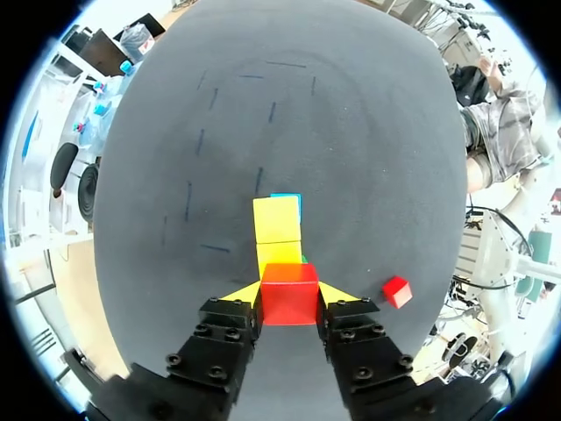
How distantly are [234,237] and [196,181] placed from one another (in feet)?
0.270

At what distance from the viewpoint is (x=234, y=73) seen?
20.0 centimetres

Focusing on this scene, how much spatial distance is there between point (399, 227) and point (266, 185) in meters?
0.187

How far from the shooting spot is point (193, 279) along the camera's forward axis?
0.207 meters

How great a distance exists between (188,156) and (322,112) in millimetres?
179

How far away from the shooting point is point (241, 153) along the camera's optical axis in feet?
0.675

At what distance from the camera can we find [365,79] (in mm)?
213

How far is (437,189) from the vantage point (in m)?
0.227

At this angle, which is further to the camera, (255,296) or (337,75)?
(337,75)

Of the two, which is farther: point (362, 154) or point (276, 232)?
point (362, 154)

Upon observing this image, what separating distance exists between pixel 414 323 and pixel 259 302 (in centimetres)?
31.9

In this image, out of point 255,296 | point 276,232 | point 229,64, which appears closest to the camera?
point 255,296

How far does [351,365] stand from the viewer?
46 millimetres

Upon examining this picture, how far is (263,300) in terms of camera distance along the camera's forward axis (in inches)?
3.86

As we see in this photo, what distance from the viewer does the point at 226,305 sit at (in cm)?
7.8

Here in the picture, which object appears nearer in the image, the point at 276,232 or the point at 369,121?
the point at 276,232

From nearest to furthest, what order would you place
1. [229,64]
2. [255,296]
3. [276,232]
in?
[255,296] → [276,232] → [229,64]

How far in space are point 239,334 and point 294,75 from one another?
11.22 inches

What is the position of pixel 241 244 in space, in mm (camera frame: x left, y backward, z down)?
(56, -210, 35)

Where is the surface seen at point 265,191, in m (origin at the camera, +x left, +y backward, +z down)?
(0.027, -0.210, -0.026)

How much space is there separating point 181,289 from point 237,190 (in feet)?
0.516

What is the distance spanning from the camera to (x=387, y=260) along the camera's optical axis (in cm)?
22.4

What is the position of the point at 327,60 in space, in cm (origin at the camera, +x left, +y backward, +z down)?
(-6.0, -20.8, -23.8)
